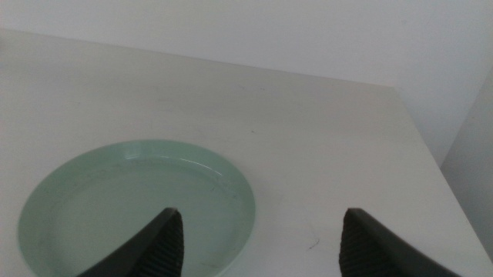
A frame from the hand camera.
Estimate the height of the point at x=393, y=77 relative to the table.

1.6 centimetres

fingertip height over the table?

15.1 centimetres

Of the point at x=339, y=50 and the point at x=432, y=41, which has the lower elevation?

the point at x=339, y=50

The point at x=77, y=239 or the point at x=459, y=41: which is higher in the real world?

the point at x=459, y=41

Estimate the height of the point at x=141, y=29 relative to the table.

3.4 centimetres

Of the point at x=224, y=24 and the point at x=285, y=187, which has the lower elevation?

the point at x=285, y=187

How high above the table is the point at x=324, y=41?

6.3 centimetres

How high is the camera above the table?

24.1 centimetres

